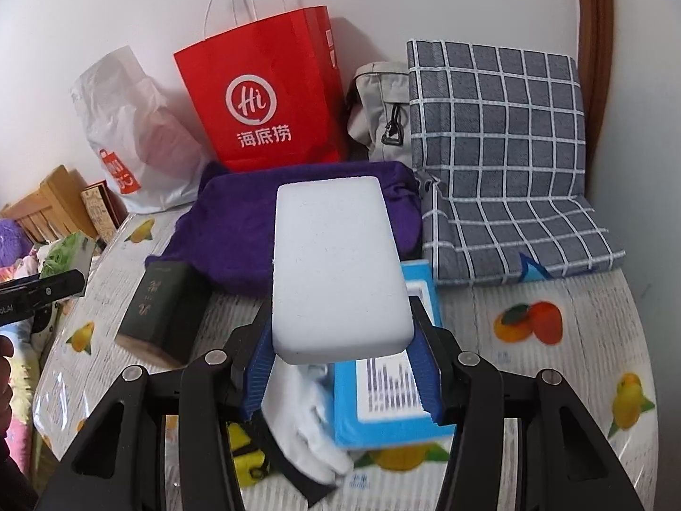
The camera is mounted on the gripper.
Input: For a two-finger grasp, how wide is the white sponge block near (340, 289)? Use cm.
Output: About 5 cm.
Input: Give an estimate of the distance between the grey backpack near (379, 90) and the white sponge block near (340, 289). Use cm.
Output: About 37 cm.
Input: For the white sponge block near (340, 289) and the grey backpack near (379, 90), which is farther from the camera?
Output: The grey backpack.
